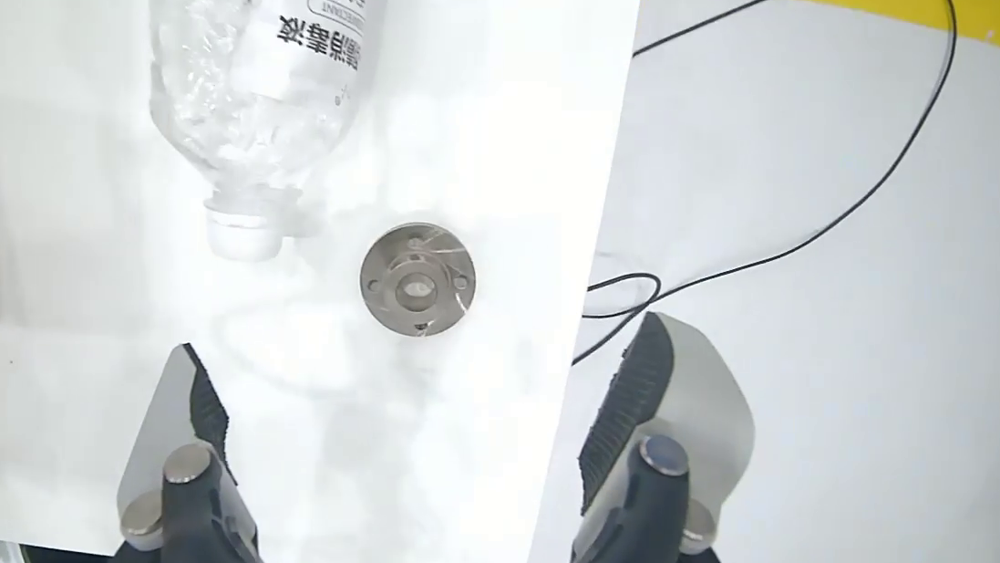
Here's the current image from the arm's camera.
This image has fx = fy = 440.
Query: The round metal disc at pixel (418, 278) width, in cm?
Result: 5.6 centimetres
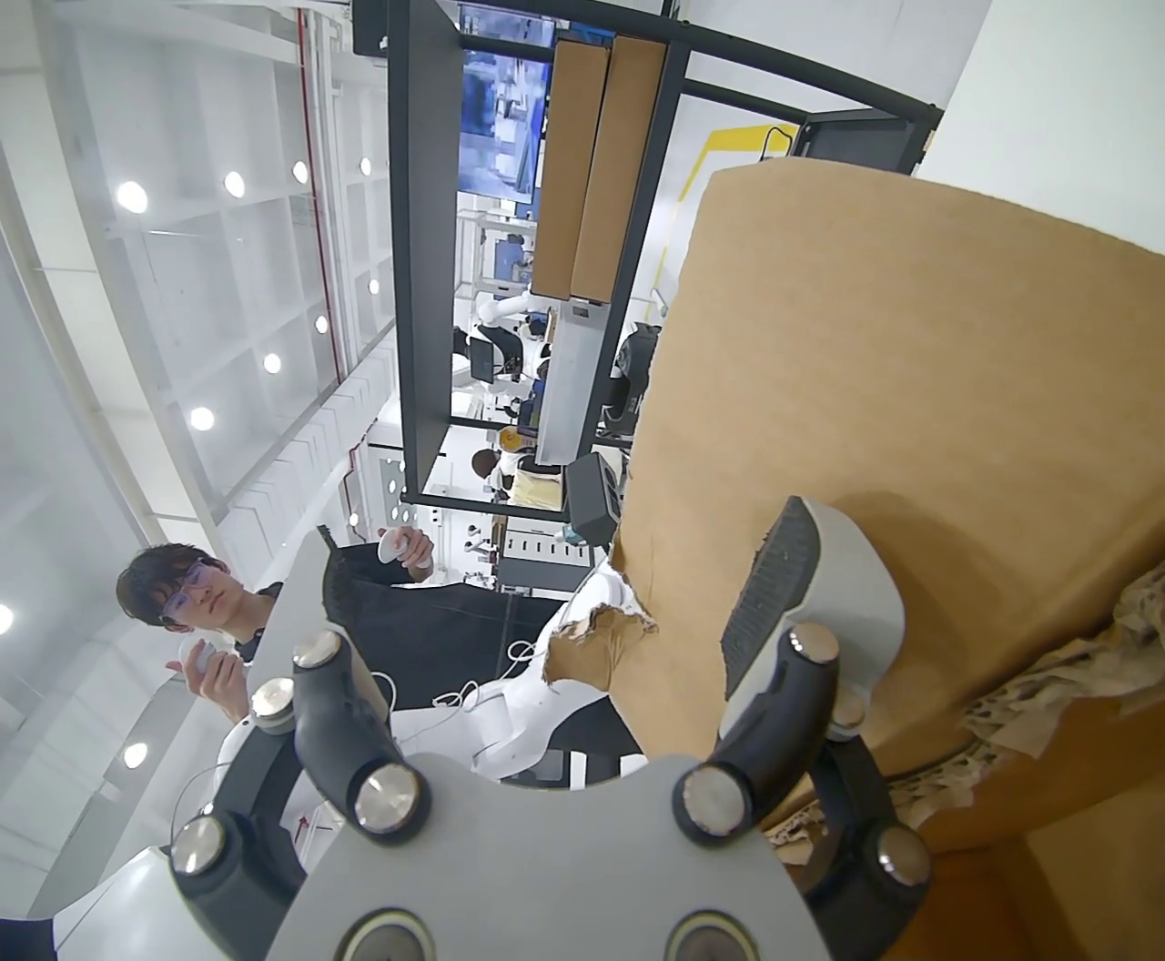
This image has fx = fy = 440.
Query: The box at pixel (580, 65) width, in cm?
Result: 6.2 centimetres
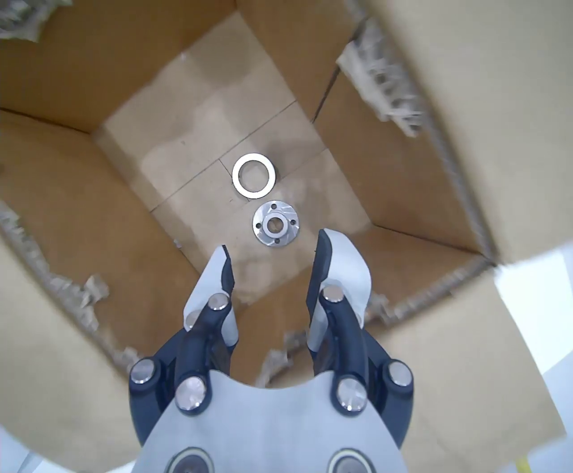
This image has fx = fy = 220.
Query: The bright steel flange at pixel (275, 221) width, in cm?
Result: 5.8 centimetres
